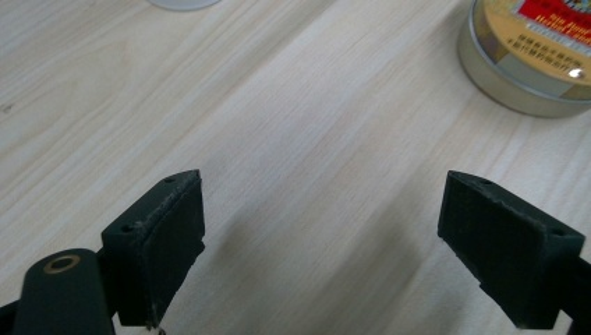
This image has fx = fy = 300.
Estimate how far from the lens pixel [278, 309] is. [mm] 108 millimetres
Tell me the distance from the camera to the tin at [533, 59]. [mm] 112 millimetres
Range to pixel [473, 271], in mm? 80 millimetres
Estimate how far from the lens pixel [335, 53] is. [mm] 145 millimetres
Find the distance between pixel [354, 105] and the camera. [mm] 135 millimetres
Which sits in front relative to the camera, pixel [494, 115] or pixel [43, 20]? pixel [494, 115]
